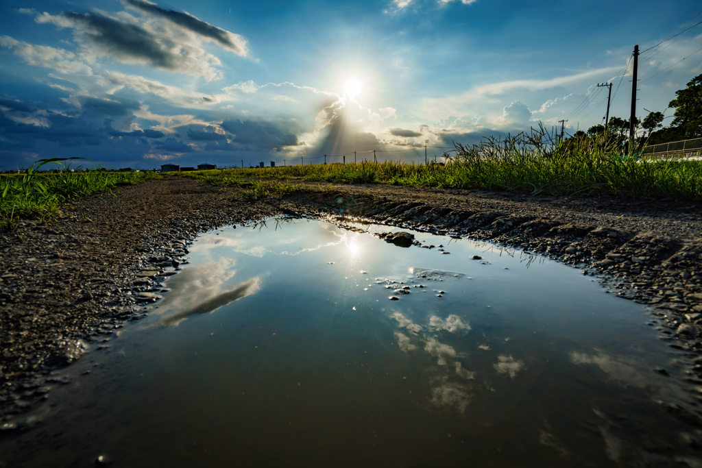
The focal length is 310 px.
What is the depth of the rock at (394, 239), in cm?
349.0
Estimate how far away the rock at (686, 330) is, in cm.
156.8
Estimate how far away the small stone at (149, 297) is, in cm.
200.2
